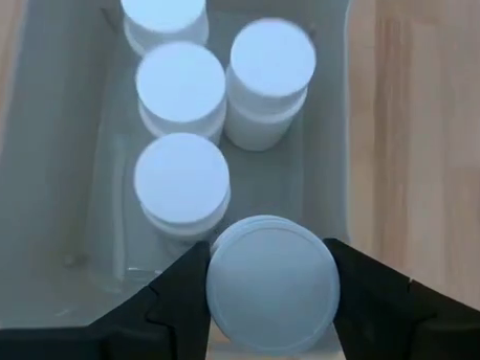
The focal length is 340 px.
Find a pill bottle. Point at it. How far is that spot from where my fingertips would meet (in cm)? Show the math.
Where the fingertips would meet: at (263, 251), depth ≈ 11.0 cm
Pill bottle: at (270, 282), depth ≈ 8.7 cm
Ahead = object depth - fingertip depth = 8.7 - 11.0 = -2.3 cm
Right of the fingertips ≈ 0.0 cm
Down from the fingertips ≈ 0.4 cm
Distance = √(ahead² + right² + down²) = √((-2.3)² + 0.0² + 0.4²) = 2.3 cm
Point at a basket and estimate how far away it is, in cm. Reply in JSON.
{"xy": [11, 221], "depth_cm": 13.9}
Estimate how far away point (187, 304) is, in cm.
6.9
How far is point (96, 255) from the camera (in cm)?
18.8
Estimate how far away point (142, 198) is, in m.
0.125
